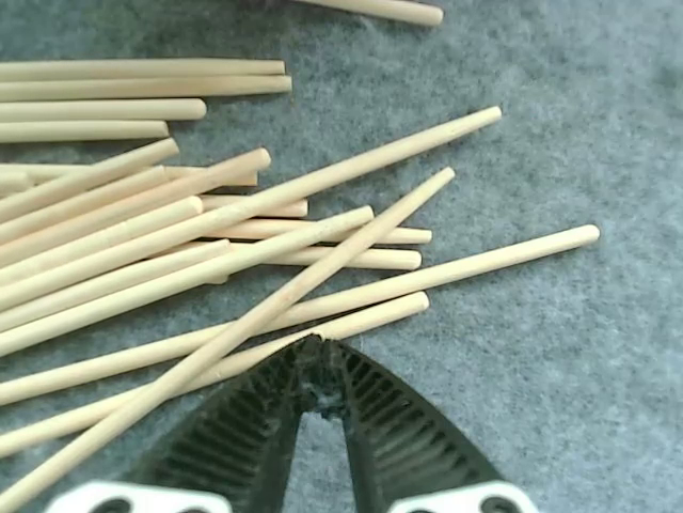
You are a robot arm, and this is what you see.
Estimate the camera's range to pixel column 90, row 273. Measure in millimeters. Roughly is fine. 127 mm
If you measured straight from pixel column 172, row 20 to pixel column 396, row 28 with a ruler, what would you get? Measure in millimeters. Roughly is fine. 70 mm
Which of these two is further from the camera: pixel column 314, row 478, pixel column 269, row 392? pixel column 314, row 478
How far is it from pixel column 366, row 157 over to pixel column 314, row 478? Measure in millimeters. Roughly is fine. 92 mm
From where this photo was taken, how far away is pixel column 396, row 28? Measure in millimeters. Roughly is fine. 157 mm
What's the range from the camera to pixel column 183, row 206? Measure in millimeters. Roughly is fine. 131 mm
How far is pixel column 366, row 157 from me, looking through this camera? Measure in millimeters. Roughly is fine. 142 mm
Quick one: depth of pixel column 172, row 20? Measure in millimeters. Roughly is fine. 149 mm
